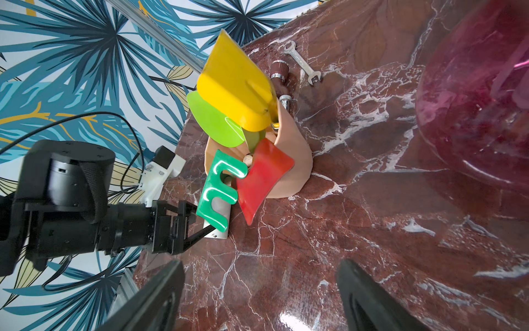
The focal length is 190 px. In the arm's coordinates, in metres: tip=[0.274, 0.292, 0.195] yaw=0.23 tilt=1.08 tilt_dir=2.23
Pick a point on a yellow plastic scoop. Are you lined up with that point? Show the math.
Yellow plastic scoop: at (234, 86)
Going straight down, the gripper lands at: (355, 267)
Gap right in the image ≈ -0.029 m
Gap up in the image ≈ 0.137 m
Image right, in the arm's axes = (cos(yaw), sin(yaw)) = (cos(0.23), sin(0.23)) = (0.974, 0.228)
Image up, in the arm's axes = (-sin(yaw), cos(yaw)) = (-0.228, 0.974)
Move = gap right × image right + gap up × image up = -0.029 × (0.974, 0.228) + 0.137 × (-0.228, 0.974) = (-0.059, 0.127) m
New position = tip + move = (0.274, 0.292) + (-0.059, 0.127) = (0.215, 0.419) m
Length of the move = √((-0.059)² + 0.127²) = 0.140 m
Lined up (within 0.02 m)? 0.140 ≥ 0.02, so no
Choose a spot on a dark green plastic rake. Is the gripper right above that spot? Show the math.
Dark green plastic rake: at (221, 189)
Going straight down, the gripper lands at: (355, 267)
Gap right in the image ≈ -0.083 m
Gap up in the image ≈ 0.067 m
Image right, in the arm's axes = (cos(yaw), sin(yaw)) = (cos(0.23), sin(0.23)) = (0.974, 0.228)
Image up, in the arm's axes = (-sin(yaw), cos(yaw)) = (-0.228, 0.974)
Move = gap right × image right + gap up × image up = -0.083 × (0.974, 0.228) + 0.067 × (-0.228, 0.974) = (-0.096, 0.046) m
New position = tip + move = (0.274, 0.292) + (-0.096, 0.046) = (0.178, 0.338) m
Length of the move = √((-0.096)² + 0.046²) = 0.106 m
Lined up (within 0.02 m)? 0.106 ≥ 0.02, so no
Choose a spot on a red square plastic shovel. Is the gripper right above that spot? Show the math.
Red square plastic shovel: at (261, 184)
Going straight down, the gripper lands at: (355, 267)
Gap right in the image ≈ -0.032 m
Gap up in the image ≈ 0.063 m
Image right, in the arm's axes = (cos(yaw), sin(yaw)) = (cos(0.23), sin(0.23)) = (0.974, 0.228)
Image up, in the arm's axes = (-sin(yaw), cos(yaw)) = (-0.228, 0.974)
Move = gap right × image right + gap up × image up = -0.032 × (0.974, 0.228) + 0.063 × (-0.228, 0.974) = (-0.046, 0.054) m
New position = tip + move = (0.274, 0.292) + (-0.046, 0.054) = (0.228, 0.346) m
Length of the move = √((-0.046)² + 0.054²) = 0.071 m
Lined up (within 0.02 m)? 0.071 ≥ 0.02, so no
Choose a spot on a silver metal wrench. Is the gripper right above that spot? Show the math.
Silver metal wrench: at (302, 64)
Going straight down, the gripper lands at: (355, 267)
Gap right in the image ≈ -0.026 m
Gap up in the image ≈ 0.341 m
Image right, in the arm's axes = (cos(yaw), sin(yaw)) = (cos(0.23), sin(0.23)) = (0.974, 0.228)
Image up, in the arm's axes = (-sin(yaw), cos(yaw)) = (-0.228, 0.974)
Move = gap right × image right + gap up × image up = -0.026 × (0.974, 0.228) + 0.341 × (-0.228, 0.974) = (-0.103, 0.326) m
New position = tip + move = (0.274, 0.292) + (-0.103, 0.326) = (0.171, 0.618) m
Length of the move = √((-0.103)² + 0.326²) = 0.342 m
Lined up (within 0.02 m)? 0.342 ≥ 0.02, so no
